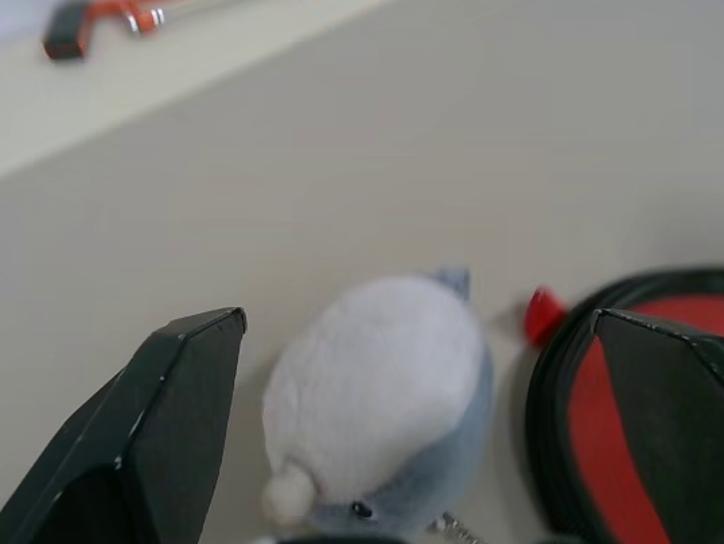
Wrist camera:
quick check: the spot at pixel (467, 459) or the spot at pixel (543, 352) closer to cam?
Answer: The spot at pixel (467, 459)
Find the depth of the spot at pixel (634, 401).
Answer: 88 mm
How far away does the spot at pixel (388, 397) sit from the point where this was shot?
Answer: 135 mm
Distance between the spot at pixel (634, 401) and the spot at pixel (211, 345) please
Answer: 71 mm
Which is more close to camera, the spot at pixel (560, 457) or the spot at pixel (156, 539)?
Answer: The spot at pixel (156, 539)
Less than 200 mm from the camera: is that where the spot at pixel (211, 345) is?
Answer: Yes
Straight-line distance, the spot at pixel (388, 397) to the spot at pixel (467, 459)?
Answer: 32 mm
